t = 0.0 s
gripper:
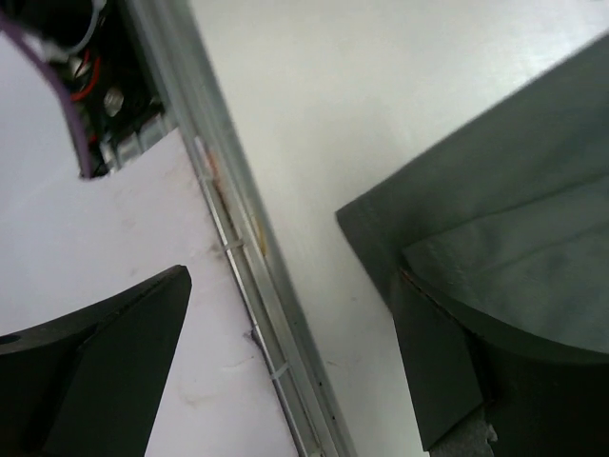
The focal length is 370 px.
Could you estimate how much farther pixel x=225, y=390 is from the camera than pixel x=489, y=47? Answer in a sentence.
Pixel x=225, y=390 sits 8.8 centimeters further back.
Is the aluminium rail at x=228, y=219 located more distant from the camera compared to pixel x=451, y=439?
yes
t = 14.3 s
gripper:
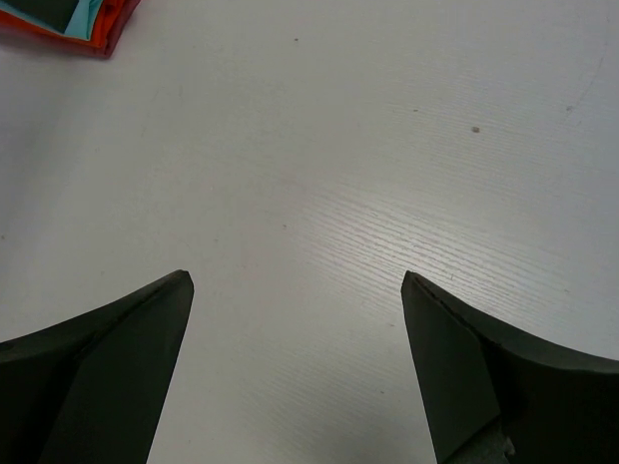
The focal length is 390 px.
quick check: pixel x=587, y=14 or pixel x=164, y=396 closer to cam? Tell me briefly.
Going with pixel x=164, y=396.
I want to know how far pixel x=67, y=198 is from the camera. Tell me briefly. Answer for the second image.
Maybe 44.9 centimeters.
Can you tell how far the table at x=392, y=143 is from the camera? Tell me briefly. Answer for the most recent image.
About 35.3 centimeters from the camera.
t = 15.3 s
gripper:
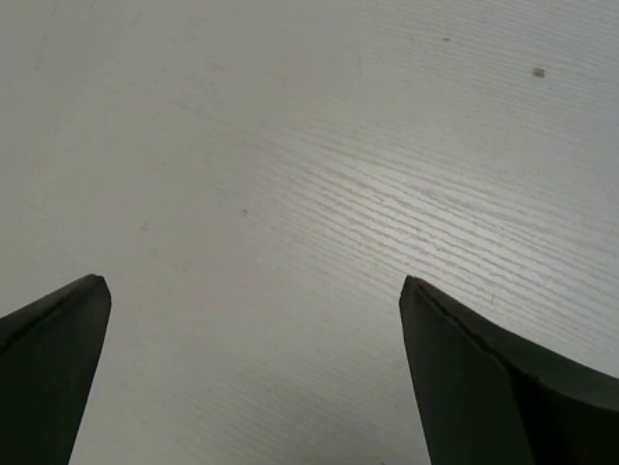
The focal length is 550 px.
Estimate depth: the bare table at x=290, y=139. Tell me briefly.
Close to 33.8 centimeters.
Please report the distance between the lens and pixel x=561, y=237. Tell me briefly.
Estimated at 29.3 centimeters.
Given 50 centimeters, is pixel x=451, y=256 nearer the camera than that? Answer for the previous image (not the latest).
yes
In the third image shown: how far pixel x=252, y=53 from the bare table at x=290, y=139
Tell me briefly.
Straight line: 6.7 centimeters.
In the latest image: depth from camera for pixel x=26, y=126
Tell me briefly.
Looks like 39.0 centimeters.
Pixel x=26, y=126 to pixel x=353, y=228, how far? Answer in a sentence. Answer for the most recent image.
They're about 25.8 centimeters apart.
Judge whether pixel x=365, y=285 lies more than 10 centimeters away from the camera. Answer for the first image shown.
yes
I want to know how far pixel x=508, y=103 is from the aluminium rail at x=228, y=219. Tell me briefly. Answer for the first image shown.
Best guess: 18.4 centimeters.
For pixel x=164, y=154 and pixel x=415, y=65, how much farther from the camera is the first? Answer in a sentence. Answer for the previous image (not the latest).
My estimate is 5.9 centimeters.
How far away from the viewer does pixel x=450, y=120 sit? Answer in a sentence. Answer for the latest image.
I'd say 31.7 centimeters.
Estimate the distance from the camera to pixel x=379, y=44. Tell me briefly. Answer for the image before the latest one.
38.1 centimeters, roughly.
